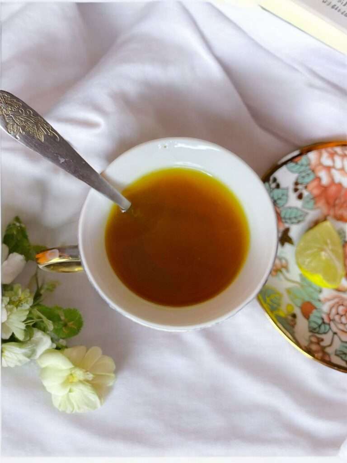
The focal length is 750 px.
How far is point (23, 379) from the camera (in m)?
0.37
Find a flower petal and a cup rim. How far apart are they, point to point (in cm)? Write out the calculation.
Flower petal: pixel (77, 399), depth ≈ 35.9 cm
Cup rim: pixel (194, 325), depth ≈ 33.8 cm
Gap in the image plane ≈ 6.7 cm
Depth gap = 35.9 − 33.8 = 2.1 cm
Total distance = √(gap in the image plane² + depth gap²) = √(6.7² + 2.1²) = 7.0 cm
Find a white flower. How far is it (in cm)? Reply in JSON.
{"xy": [77, 377], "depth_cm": 35.5}
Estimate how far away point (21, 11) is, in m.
0.39
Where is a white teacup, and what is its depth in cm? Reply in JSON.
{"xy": [146, 166], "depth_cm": 36.6}
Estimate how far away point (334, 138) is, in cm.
39.9
